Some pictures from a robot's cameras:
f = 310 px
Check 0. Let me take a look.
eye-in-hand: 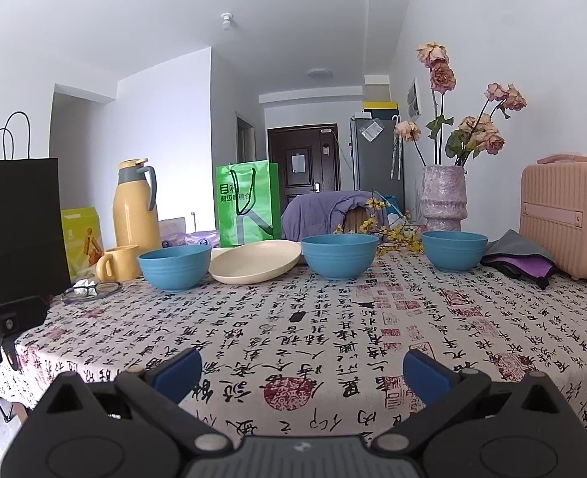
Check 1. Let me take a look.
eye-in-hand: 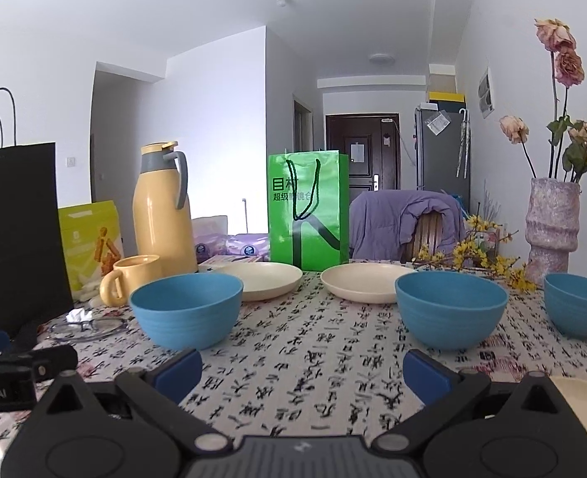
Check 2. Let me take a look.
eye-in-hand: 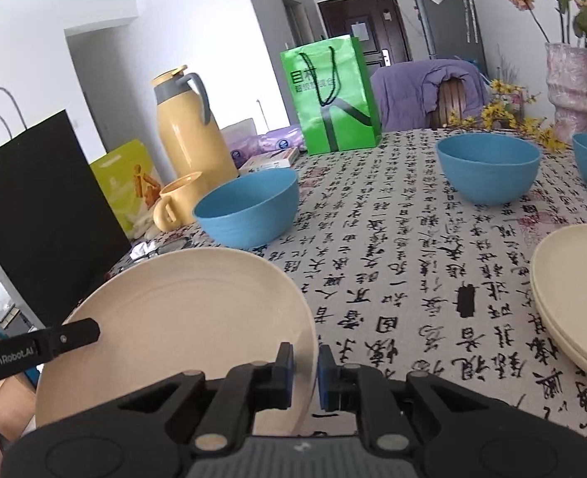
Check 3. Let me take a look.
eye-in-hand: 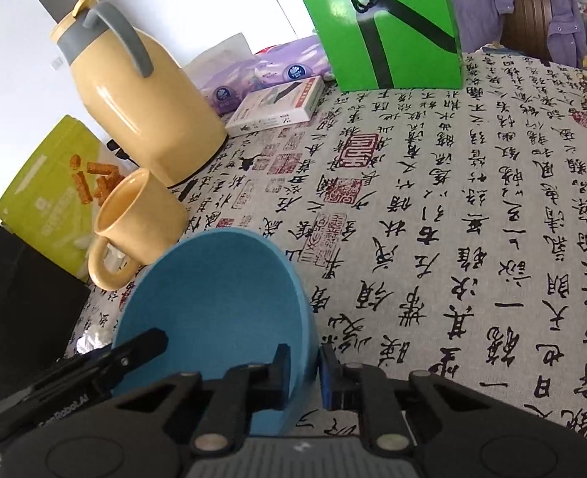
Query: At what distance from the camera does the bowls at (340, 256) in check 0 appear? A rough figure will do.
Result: 51 centimeters
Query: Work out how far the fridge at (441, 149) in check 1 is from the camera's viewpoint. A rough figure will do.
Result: 280 centimeters
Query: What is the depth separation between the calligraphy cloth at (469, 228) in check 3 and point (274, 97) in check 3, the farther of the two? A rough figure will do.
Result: 21 centimeters
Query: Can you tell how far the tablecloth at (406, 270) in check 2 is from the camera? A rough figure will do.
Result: 29 centimeters
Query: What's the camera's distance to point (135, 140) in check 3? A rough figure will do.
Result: 37 centimeters
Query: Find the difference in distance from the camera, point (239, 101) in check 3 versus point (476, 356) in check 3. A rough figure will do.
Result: 32 centimeters
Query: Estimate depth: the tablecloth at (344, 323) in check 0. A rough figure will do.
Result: 36 centimeters
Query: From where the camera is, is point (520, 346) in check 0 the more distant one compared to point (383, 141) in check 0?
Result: nope
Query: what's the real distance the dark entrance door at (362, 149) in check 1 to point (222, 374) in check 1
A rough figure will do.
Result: 490 centimeters
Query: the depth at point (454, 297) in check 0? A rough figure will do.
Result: 42 centimeters
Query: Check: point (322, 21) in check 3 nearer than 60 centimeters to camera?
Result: yep
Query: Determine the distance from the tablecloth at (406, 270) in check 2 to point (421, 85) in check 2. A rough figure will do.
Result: 113 centimeters
